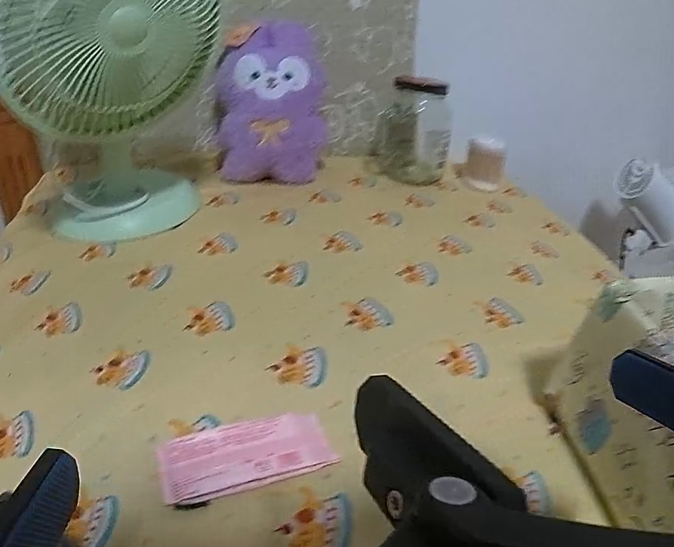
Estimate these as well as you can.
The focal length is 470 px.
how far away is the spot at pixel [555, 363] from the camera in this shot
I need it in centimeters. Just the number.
32.5
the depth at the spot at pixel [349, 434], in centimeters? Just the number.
25.2
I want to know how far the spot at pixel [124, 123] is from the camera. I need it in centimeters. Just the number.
35.9
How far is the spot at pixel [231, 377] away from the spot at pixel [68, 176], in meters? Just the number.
0.464
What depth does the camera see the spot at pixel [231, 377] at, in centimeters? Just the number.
28.0
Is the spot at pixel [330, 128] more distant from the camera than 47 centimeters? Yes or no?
Yes.
